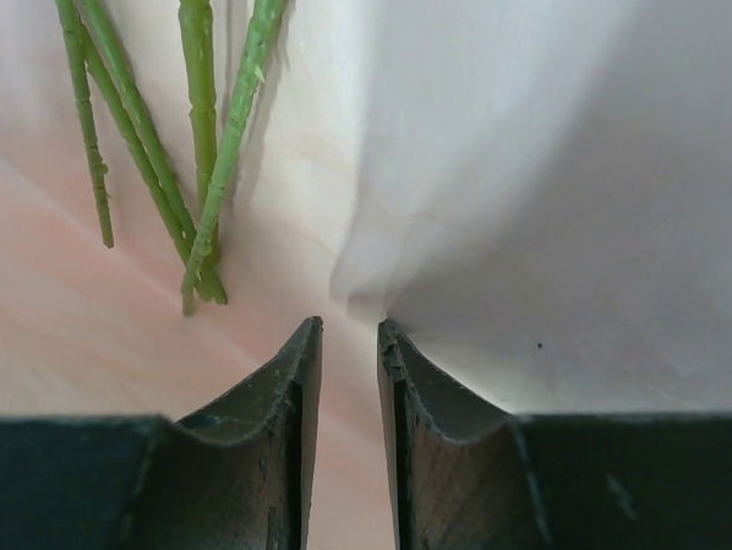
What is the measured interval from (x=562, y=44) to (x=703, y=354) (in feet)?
0.214

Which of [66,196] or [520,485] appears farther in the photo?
[66,196]

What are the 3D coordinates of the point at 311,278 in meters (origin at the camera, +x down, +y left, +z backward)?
(0.001, 0.017, -0.153)

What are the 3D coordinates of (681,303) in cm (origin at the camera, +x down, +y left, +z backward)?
(0.5, -5.9, -9.1)

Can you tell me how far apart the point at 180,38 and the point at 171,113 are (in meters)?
0.028

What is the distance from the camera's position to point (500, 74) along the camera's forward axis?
83mm

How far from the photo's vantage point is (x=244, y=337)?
0.697 ft

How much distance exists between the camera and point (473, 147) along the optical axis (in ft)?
0.312

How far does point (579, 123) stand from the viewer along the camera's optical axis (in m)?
0.082

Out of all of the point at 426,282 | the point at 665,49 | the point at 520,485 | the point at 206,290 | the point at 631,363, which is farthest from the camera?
the point at 206,290

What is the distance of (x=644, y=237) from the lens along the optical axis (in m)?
0.087

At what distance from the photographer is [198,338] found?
22.9cm

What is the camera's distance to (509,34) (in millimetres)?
79

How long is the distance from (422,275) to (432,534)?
0.224 feet

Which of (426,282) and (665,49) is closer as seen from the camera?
(665,49)

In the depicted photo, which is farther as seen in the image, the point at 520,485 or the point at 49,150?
the point at 49,150

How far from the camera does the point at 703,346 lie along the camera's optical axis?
0.307 feet

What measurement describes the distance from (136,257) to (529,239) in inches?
7.84

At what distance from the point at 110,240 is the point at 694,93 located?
0.244m

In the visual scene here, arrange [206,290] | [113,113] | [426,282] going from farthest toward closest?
[206,290]
[113,113]
[426,282]

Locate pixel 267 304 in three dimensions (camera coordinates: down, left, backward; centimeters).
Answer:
(1.1, 3.7, -18.1)

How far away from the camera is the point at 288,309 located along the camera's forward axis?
17.4 cm
